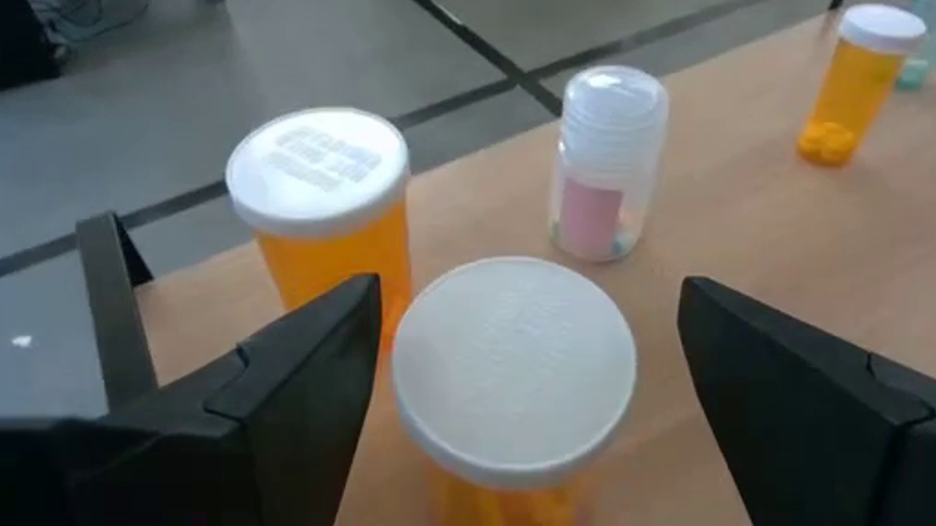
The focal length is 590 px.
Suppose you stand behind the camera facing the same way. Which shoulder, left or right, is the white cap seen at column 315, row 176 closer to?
Left

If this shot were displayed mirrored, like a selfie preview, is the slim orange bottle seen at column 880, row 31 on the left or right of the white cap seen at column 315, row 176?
Left

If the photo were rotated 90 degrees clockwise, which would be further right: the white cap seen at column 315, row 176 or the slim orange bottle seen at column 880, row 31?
The slim orange bottle

